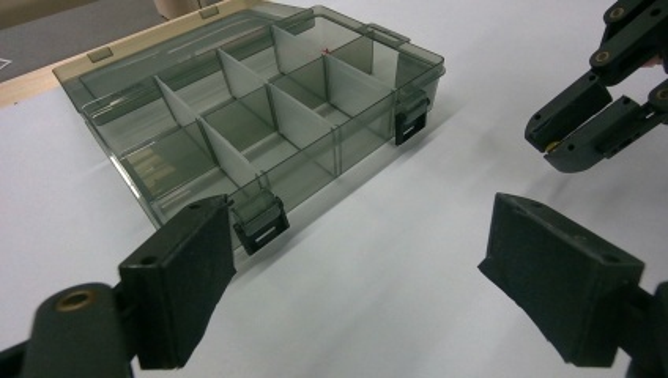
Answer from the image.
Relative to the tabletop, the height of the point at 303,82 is 3 cm.
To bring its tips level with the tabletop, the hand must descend 7 cm.
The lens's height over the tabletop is 16 cm.
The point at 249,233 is 2 cm above the tabletop.
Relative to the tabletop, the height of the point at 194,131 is 4 cm.
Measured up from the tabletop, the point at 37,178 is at 0 cm.
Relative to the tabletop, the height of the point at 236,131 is 2 cm.
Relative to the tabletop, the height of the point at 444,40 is 0 cm.
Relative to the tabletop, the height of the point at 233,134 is 2 cm.
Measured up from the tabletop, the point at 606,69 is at 7 cm.
